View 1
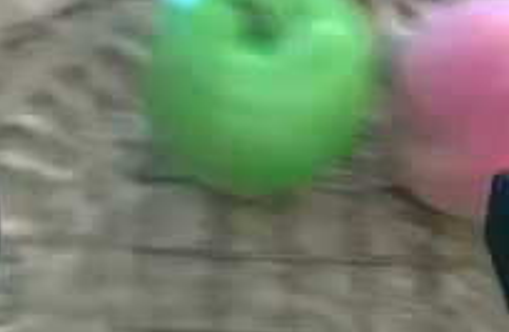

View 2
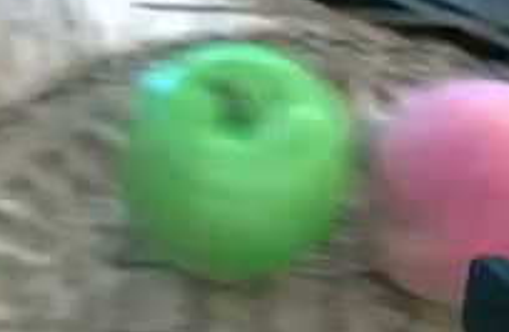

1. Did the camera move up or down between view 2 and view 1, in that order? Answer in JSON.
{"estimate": "down"}
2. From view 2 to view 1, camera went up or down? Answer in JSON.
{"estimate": "down"}
